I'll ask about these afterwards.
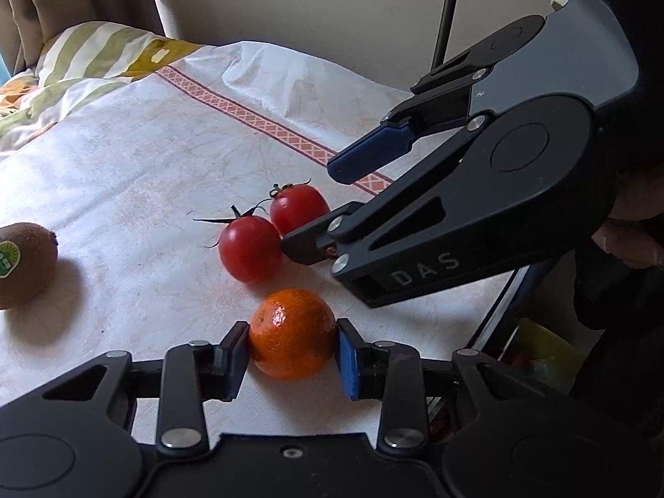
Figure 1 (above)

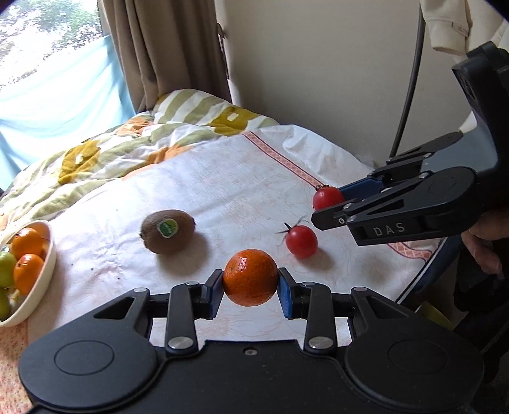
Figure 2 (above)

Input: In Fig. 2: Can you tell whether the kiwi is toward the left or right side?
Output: left
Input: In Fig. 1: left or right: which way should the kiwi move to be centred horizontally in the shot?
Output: right
